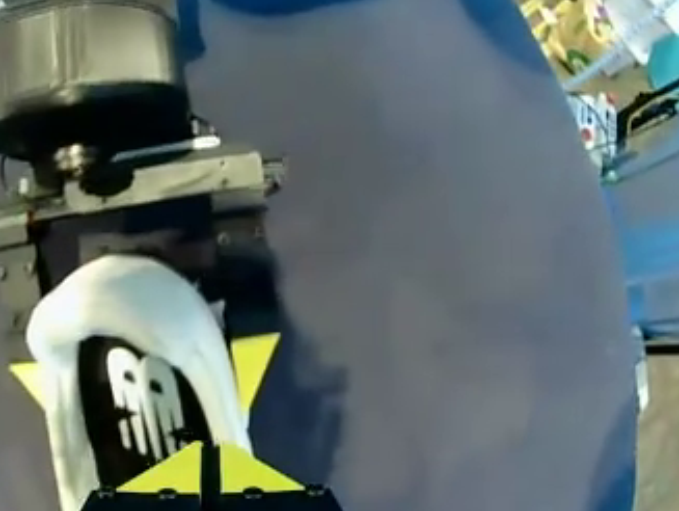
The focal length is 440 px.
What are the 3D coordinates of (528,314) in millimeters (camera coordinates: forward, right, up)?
(276, 130, -37)

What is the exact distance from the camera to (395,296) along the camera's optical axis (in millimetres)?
252

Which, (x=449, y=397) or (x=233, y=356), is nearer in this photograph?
(x=233, y=356)

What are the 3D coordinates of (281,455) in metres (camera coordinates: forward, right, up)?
(0.218, -0.027, -0.107)

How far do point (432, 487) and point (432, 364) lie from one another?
7.6cm

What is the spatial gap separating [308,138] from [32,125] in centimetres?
18.3

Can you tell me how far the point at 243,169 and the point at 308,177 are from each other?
3.82 inches

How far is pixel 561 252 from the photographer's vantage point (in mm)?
294

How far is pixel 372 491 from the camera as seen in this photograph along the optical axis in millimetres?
229

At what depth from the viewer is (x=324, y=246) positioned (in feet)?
0.807

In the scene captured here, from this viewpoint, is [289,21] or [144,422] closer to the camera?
[144,422]

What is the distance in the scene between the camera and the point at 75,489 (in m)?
0.128

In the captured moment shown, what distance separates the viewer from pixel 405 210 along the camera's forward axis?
26.3 centimetres

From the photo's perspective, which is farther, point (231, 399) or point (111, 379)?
point (111, 379)

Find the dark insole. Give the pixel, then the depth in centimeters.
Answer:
(144, 401), 16.7 centimeters

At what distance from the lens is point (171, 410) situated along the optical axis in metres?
0.170

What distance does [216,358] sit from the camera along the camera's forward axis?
0.138m

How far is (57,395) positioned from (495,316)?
245mm
